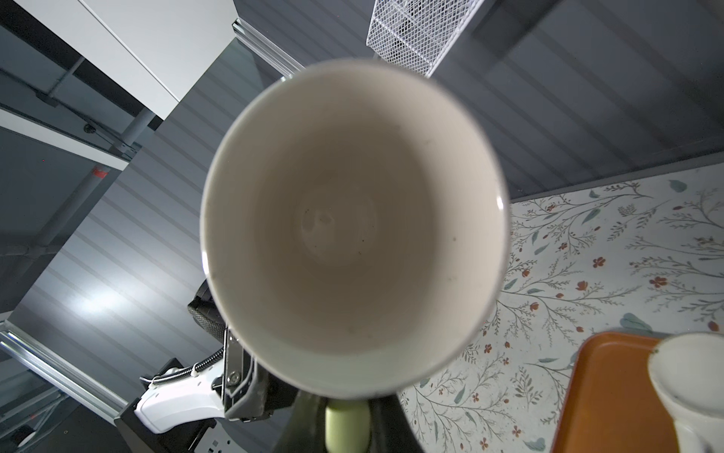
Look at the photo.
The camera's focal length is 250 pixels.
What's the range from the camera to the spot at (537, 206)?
approximately 55.5 centimetres
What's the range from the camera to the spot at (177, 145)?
approximately 75.7 centimetres
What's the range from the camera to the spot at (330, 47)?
approximately 64.0 centimetres
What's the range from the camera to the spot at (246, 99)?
approximately 79.3 centimetres
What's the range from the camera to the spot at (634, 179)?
approximately 40.7 centimetres
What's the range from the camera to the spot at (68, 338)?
approximately 69.1 centimetres
